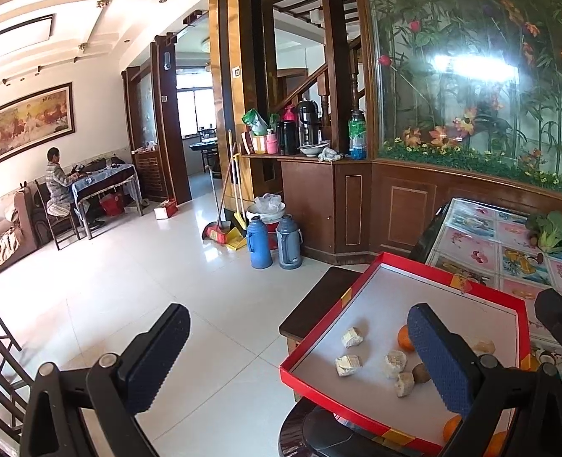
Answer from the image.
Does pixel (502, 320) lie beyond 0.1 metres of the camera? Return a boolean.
true

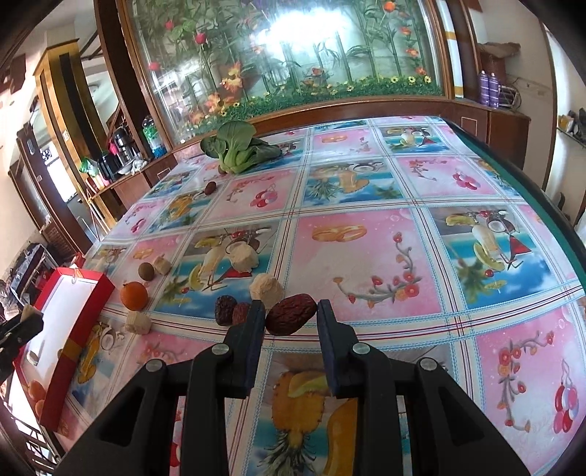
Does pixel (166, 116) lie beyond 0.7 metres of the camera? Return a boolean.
true

